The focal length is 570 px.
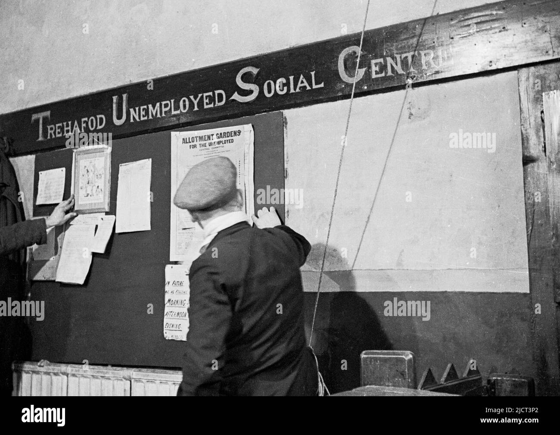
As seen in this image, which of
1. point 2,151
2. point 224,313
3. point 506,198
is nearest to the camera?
point 224,313

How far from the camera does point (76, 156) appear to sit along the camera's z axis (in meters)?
3.27

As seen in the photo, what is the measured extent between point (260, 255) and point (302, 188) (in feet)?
2.26

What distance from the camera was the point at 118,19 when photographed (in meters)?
3.23

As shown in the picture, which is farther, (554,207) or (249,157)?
(249,157)

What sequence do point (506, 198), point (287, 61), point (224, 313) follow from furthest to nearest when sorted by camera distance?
point (287, 61) → point (506, 198) → point (224, 313)

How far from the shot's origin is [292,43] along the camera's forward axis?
258 centimetres

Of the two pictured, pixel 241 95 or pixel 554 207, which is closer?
pixel 554 207

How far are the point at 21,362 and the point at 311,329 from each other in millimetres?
1891

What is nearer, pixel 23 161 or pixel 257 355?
pixel 257 355

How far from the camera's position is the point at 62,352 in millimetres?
3182

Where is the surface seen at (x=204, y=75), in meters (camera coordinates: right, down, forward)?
(-0.37, -0.70, 2.81)

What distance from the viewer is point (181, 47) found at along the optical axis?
2.95 metres

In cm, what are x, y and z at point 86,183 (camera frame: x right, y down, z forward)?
(-108, -19, 318)

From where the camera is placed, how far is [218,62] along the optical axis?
9.20ft

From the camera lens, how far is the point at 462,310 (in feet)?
6.89

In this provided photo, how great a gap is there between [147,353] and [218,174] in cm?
125

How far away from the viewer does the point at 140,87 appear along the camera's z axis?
3.04m

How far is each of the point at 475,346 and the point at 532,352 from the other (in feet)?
0.62

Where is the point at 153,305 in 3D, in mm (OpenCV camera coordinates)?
(-633, 438, 2844)

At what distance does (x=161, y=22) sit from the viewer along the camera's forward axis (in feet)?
10.00

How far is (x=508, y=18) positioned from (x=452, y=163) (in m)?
0.56

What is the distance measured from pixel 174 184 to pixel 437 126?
131 centimetres
